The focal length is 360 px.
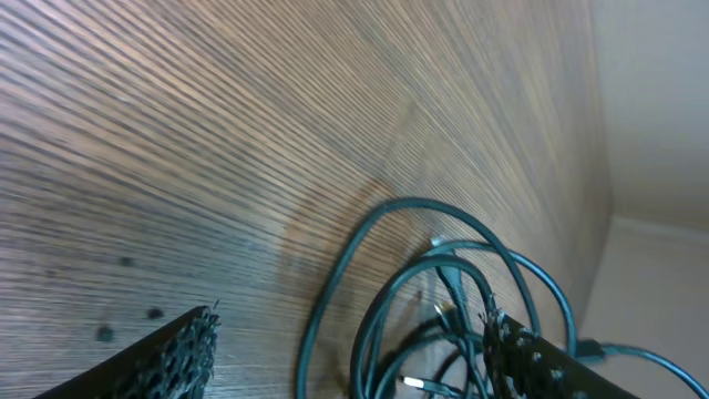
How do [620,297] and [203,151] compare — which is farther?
[620,297]

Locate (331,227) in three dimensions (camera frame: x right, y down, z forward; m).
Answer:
(-0.011, 0.013, 0.170)

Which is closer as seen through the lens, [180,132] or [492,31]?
[180,132]

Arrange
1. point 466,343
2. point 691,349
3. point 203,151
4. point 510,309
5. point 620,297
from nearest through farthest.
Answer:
point 203,151 → point 466,343 → point 510,309 → point 691,349 → point 620,297

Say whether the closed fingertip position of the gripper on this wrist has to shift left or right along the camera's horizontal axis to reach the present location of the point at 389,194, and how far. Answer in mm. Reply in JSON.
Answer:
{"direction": "right", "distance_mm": 20}

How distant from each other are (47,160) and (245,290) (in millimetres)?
77

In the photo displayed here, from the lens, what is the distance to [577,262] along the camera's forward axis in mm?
664

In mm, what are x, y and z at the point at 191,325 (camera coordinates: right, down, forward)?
(-38, 29, 82)

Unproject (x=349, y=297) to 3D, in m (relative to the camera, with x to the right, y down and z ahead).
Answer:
(-0.003, 0.051, 0.190)

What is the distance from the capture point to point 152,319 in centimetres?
11.7

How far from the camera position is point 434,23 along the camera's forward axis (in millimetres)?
201

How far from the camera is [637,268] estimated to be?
2.801ft

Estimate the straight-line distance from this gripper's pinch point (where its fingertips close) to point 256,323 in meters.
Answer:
0.068

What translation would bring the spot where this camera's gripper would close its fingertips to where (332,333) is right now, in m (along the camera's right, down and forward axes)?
(-0.011, 0.035, 0.090)

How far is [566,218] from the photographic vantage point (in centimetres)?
53.0

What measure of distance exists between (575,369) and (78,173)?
0.124 m

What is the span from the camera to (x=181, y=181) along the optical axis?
0.115 m

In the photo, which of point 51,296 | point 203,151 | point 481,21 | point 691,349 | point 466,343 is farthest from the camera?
point 691,349

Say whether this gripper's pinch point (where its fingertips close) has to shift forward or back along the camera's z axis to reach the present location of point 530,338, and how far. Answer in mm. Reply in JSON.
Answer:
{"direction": "back", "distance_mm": 20}

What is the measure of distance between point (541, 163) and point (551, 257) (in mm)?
182

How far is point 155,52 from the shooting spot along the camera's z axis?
0.338 feet

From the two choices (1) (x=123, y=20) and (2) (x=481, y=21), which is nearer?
(1) (x=123, y=20)

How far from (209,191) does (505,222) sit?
0.295 m

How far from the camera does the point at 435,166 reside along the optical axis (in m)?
0.230

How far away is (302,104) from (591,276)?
912 millimetres

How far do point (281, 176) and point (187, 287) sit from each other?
0.173 ft

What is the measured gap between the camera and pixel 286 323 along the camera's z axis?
0.161 meters
